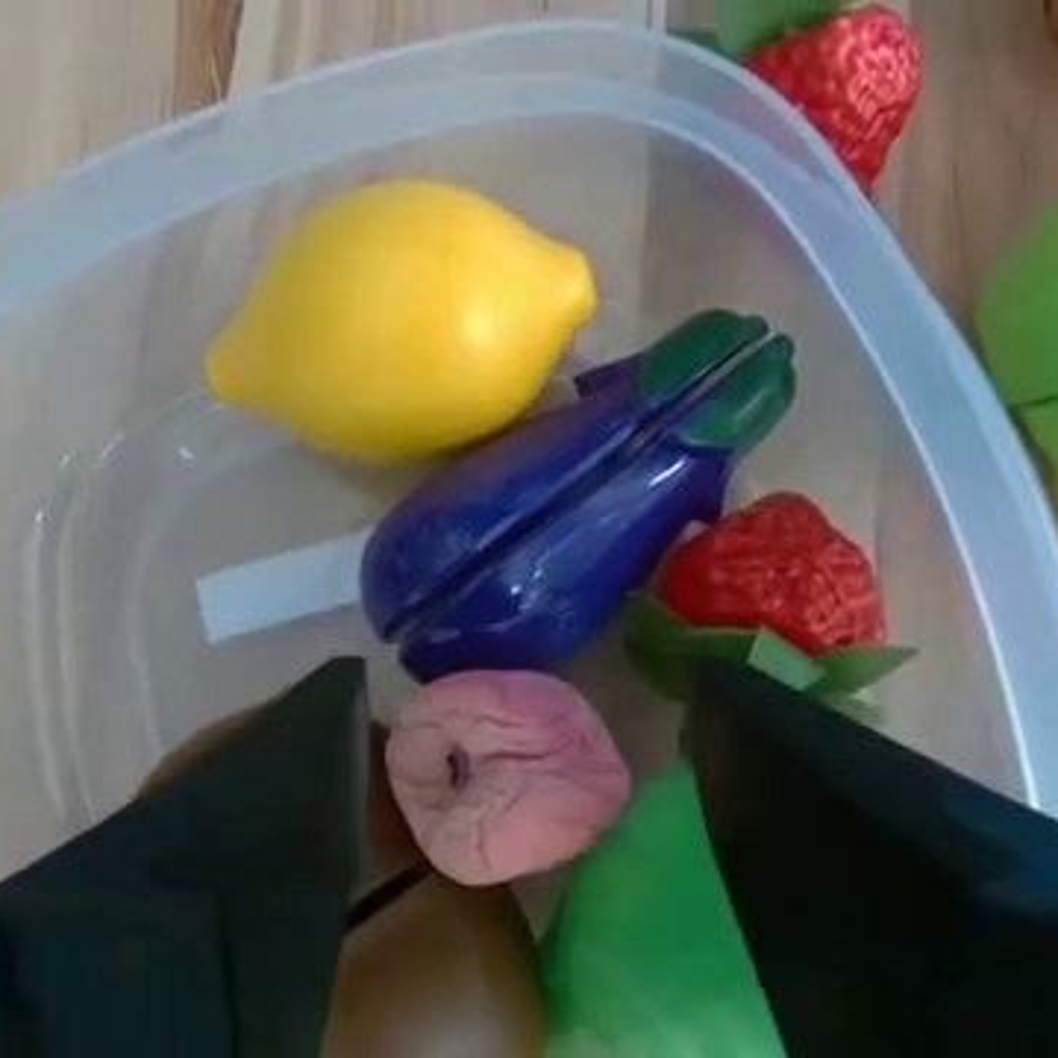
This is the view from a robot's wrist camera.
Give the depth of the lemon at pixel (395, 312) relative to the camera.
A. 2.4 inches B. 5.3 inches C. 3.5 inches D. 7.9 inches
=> B
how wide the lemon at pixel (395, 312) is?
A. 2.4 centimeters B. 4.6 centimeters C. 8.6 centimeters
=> B
